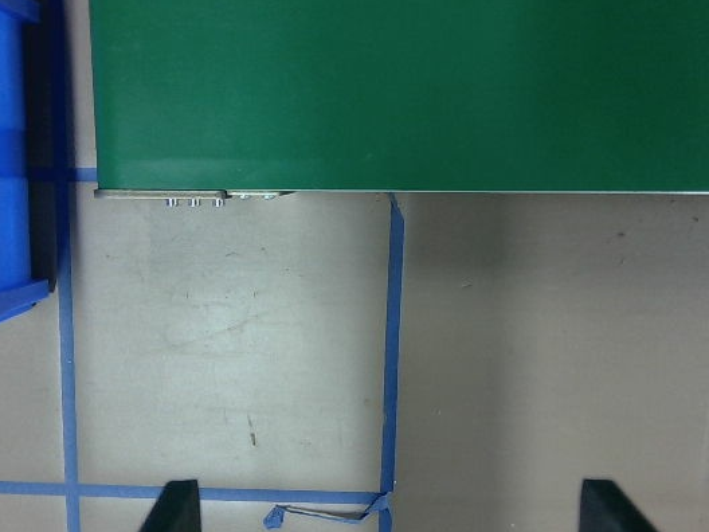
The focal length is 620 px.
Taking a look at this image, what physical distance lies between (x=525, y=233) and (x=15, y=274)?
1.167 ft

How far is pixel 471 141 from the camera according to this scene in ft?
1.204

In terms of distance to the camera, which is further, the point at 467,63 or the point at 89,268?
the point at 89,268

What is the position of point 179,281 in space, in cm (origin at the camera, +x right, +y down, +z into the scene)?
(-12.7, 1.1, 45.2)

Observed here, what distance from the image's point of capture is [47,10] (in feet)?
1.393

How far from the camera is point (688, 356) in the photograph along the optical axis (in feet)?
1.507

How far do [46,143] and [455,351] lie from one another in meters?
0.329

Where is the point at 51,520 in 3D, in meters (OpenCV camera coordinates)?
(-0.234, 0.197, 0.476)

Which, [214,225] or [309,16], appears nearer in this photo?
[309,16]

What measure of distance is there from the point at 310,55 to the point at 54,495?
378 mm

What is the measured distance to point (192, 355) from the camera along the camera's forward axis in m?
0.459

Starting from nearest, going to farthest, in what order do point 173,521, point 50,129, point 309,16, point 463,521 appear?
point 173,521
point 309,16
point 50,129
point 463,521

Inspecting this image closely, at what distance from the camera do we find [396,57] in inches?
14.22

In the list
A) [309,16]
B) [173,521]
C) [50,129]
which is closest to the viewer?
[173,521]

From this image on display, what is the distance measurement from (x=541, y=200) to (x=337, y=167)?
0.530 feet

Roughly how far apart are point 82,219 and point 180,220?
0.231 feet

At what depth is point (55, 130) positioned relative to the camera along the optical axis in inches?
17.17

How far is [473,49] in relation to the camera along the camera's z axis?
14.20 inches

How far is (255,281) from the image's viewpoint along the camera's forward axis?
1.482 ft

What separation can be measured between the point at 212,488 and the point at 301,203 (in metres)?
0.227

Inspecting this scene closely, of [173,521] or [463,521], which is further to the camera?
[463,521]

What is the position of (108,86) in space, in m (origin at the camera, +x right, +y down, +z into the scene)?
(-0.145, -0.105, 0.364)

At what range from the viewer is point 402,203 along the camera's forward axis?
444 millimetres
